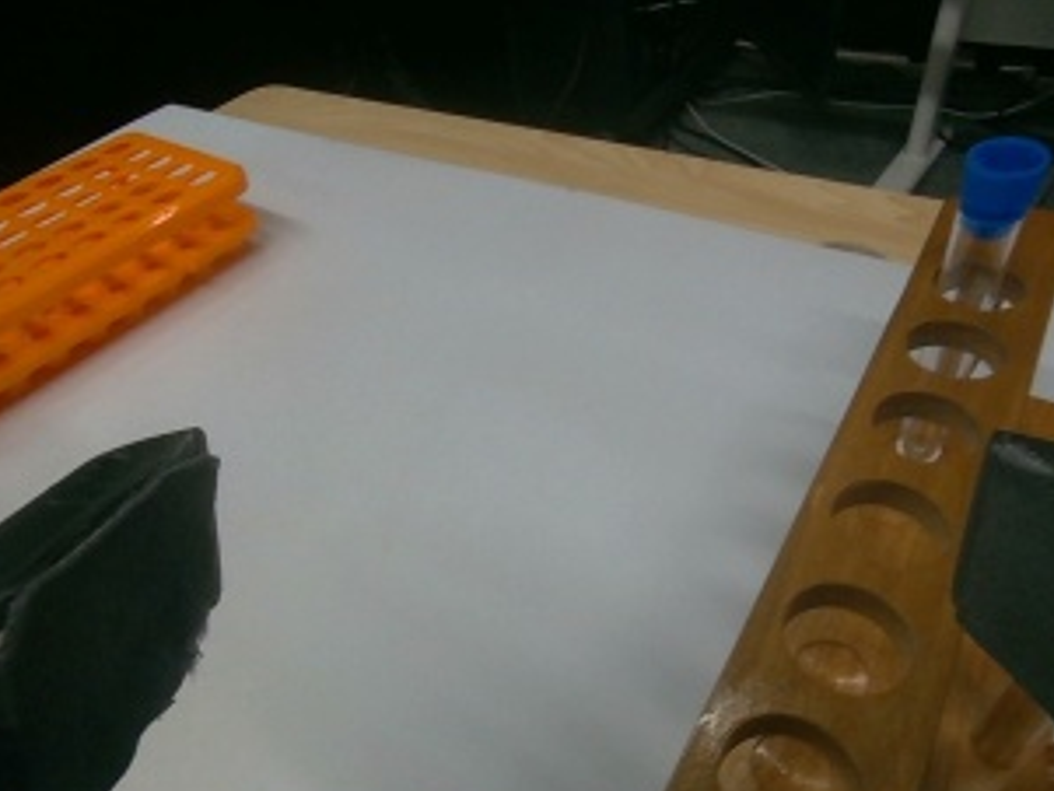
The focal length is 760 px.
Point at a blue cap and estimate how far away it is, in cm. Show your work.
Position in the image: (1010, 162)
Endpoints: (984, 232), (1015, 139)
Apparent span = √((1015 − 984)² + (232 − 139)²) = 98 px
Real span ≈ 2.3 cm
Depth = focal length × real span ÷ apparent span = 760 × 2.3 ÷ 98 = 17.8 cm
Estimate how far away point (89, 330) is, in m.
0.377
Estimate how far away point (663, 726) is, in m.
0.215
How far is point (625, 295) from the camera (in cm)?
36.1
